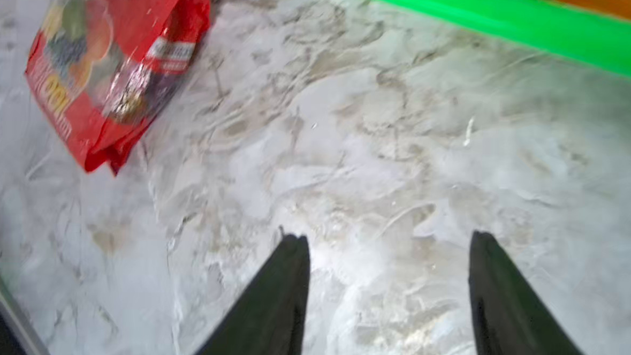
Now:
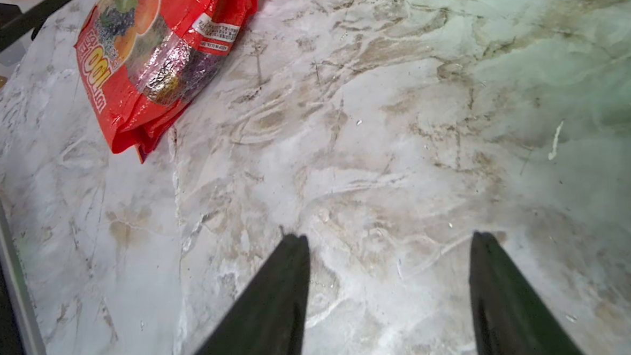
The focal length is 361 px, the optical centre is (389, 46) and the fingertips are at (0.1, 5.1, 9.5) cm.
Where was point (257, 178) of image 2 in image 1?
[228, 180]
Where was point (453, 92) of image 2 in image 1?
[390, 96]
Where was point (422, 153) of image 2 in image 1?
[368, 148]
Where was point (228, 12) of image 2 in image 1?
[182, 31]
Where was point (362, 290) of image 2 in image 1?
[328, 261]
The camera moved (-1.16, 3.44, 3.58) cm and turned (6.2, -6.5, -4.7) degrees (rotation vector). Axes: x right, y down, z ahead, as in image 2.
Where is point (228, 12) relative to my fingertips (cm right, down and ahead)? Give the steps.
Same point in image 1: (182, 31)
Lens distortion: small
Without the rotation = (182, 31) rotated by (-6.2, 6.5, 4.7) degrees = (234, 55)
Parallax in y = 55 - 12 = 43 px
Pixels from centre = 55 - 46 = 9 px
Depth = (focal length · move down - pixels from centre · move ahead) / parallax = (361 · 3.44 - 9 · 3.58) / 43 = (1241.84 - 32.22) / 43 = 1209.62 / 43 = 28.1 cm
Right of the camera ≈ -12.5 cm
Down from the camera ≈ -2.5 cm
Offset = (right, down, depth) - fingertips = (-12.5, -2.5, 28.1) - (0.1, 5.1, 9.5) = (-12.6, -7.6, 18.6) cm
Would the fingertips close on that exact spot? no
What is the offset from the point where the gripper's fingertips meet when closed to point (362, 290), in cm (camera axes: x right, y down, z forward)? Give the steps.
Same point in image 1: (328, 261)
Lens distortion: small, but non-square pixels can throw off triangulation
Depth ≈ 19.0 cm
Right of the camera ≈ -1.4 cm
Down from the camera ≈ 12.0 cm
Offset = (right, down, depth) - fingertips = (-1.4, 12.0, 19.0) - (0.1, 5.1, 9.5) = (-1.5, 6.9, 9.5) cm
Would the fingertips close on that exact spot? no
